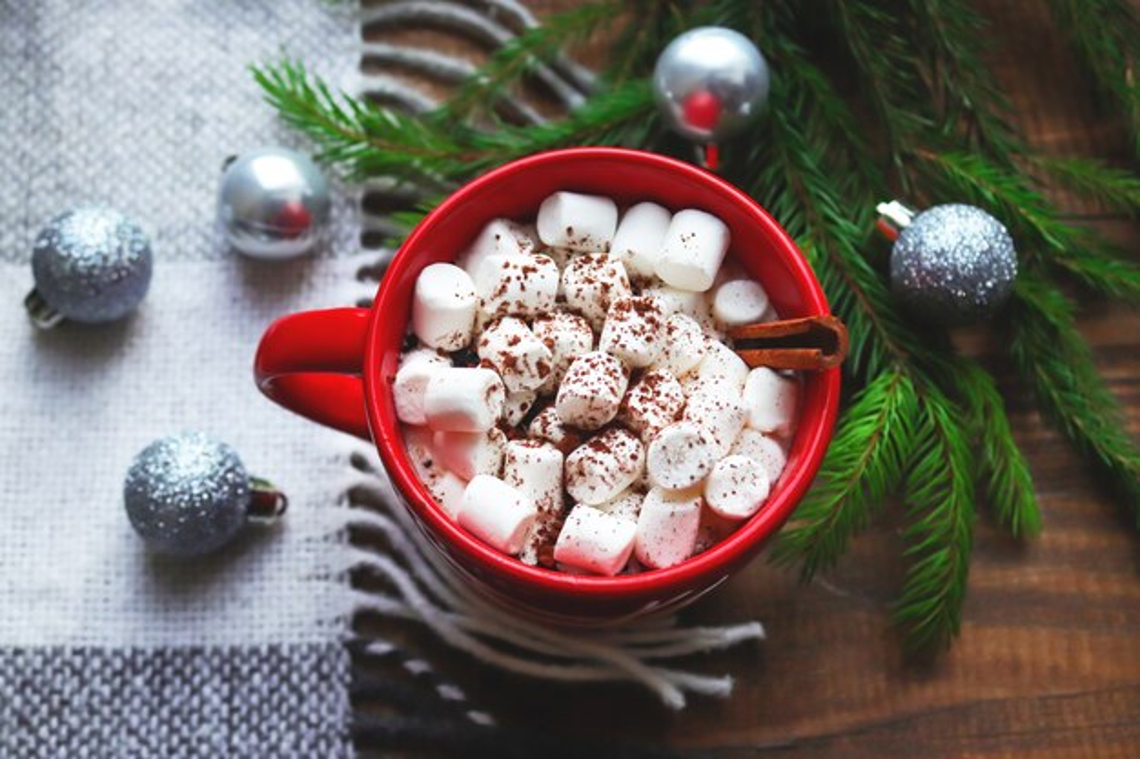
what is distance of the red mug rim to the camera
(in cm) 45.7 cm
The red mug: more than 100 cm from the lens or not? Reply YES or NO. NO
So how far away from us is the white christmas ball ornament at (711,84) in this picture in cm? 53.4 cm
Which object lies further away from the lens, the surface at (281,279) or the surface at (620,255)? The surface at (281,279)
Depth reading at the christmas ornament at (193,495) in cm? 52.9 cm
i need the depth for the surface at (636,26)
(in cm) 57.6 cm
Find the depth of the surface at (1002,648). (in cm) 54.8 cm
